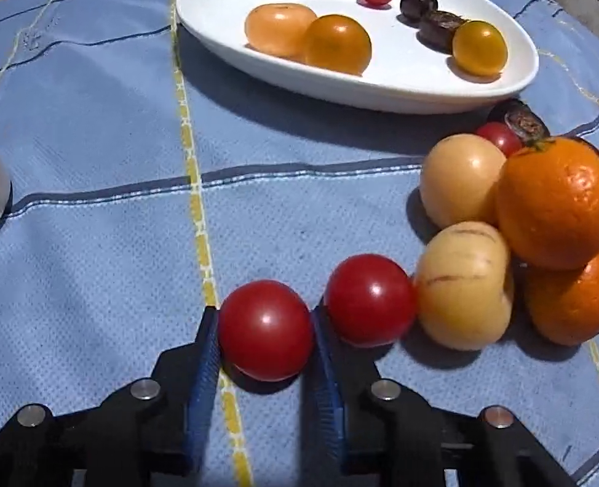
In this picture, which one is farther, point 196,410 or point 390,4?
point 390,4

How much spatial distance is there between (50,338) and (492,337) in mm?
159

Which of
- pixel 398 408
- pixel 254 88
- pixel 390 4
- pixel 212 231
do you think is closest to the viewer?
pixel 398 408

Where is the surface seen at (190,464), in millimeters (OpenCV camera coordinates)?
(-21, 45, 65)

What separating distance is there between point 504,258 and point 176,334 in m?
0.113

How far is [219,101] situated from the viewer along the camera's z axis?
192 millimetres

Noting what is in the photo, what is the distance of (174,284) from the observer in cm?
13.6

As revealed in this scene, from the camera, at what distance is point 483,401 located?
0.392 ft

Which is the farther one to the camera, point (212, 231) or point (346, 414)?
point (212, 231)

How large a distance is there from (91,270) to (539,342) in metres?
0.187

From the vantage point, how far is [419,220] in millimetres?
159

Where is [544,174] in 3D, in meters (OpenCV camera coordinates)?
(0.074, -0.019, 0.094)

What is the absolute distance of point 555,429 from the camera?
0.112 m

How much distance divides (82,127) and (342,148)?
14.1cm

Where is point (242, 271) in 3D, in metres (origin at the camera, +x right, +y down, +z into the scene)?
(-0.021, 0.011, 0.141)

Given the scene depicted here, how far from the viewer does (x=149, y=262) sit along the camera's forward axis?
140mm

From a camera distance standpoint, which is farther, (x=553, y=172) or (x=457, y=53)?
(x=457, y=53)

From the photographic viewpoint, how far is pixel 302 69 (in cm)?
15.3

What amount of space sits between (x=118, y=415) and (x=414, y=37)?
28.5 centimetres

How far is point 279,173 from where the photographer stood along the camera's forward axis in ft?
0.543

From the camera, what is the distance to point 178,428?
2.72 inches

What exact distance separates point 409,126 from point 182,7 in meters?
0.154

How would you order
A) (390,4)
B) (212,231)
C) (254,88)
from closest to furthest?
(212,231) < (254,88) < (390,4)
